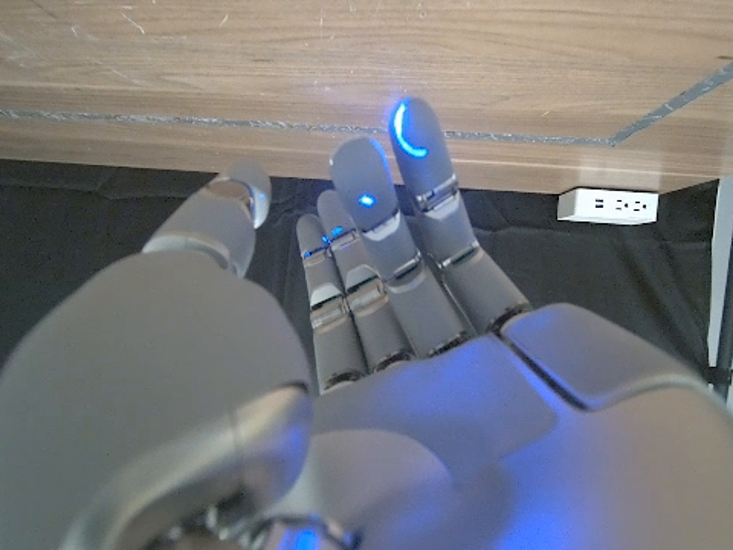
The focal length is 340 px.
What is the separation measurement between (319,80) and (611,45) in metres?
0.221

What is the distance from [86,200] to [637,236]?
1.087 meters

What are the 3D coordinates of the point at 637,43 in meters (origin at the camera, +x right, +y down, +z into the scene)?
(0.178, -0.139, 0.216)

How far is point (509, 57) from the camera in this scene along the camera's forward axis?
24.5cm

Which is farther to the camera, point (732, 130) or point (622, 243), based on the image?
point (622, 243)

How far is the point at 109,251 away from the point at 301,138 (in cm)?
53.3

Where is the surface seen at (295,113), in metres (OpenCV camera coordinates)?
(-0.077, -0.162, 0.384)

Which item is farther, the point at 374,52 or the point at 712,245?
the point at 712,245

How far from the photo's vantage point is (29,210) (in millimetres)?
761

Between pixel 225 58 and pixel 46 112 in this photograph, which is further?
pixel 46 112

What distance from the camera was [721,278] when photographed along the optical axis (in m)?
0.537

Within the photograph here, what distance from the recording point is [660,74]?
0.243 m

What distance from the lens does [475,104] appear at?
0.320 metres

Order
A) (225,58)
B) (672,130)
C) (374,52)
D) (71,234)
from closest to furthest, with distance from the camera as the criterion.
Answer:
(374,52), (225,58), (672,130), (71,234)

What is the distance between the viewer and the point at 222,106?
15.12 inches

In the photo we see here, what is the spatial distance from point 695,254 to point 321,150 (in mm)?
667

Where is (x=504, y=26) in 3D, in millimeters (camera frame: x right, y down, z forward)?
(88, -145, 215)

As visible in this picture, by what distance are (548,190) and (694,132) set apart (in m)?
0.268

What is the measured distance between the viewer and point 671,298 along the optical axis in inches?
23.34

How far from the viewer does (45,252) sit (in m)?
0.755

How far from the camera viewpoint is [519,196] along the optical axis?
63.6cm

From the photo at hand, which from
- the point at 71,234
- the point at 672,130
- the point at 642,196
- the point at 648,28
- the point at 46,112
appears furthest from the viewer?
the point at 71,234

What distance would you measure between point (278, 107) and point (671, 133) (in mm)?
407
